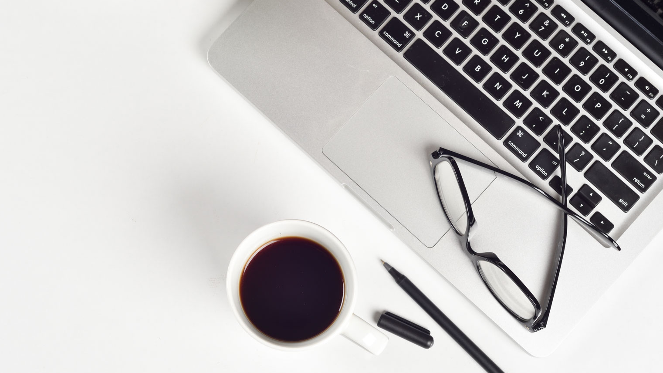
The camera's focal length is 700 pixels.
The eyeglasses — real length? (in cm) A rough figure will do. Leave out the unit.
14
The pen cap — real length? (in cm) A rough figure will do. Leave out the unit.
4
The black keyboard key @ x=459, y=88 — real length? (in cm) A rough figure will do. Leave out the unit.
9
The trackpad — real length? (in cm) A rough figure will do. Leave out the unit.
11
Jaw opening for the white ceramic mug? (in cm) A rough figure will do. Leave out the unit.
8
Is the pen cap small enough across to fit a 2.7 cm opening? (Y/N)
Y.
